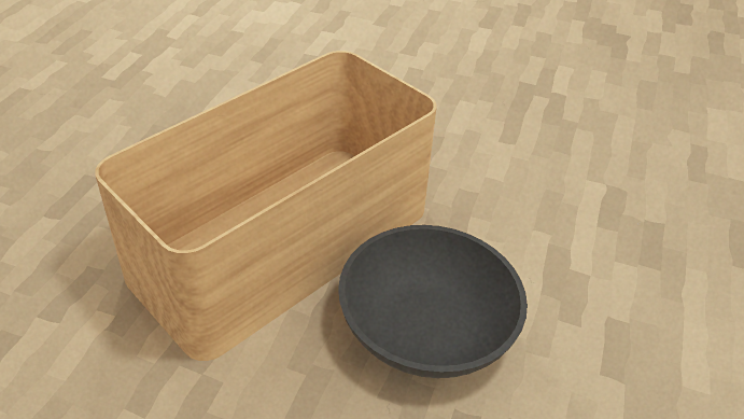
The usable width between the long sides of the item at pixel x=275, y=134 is 3.0 inches.
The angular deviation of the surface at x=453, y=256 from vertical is 35°.
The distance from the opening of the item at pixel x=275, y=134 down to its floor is 2.9 inches.
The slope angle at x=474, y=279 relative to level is 45°.
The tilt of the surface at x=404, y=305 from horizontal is 0°.
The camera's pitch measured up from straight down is 46°.
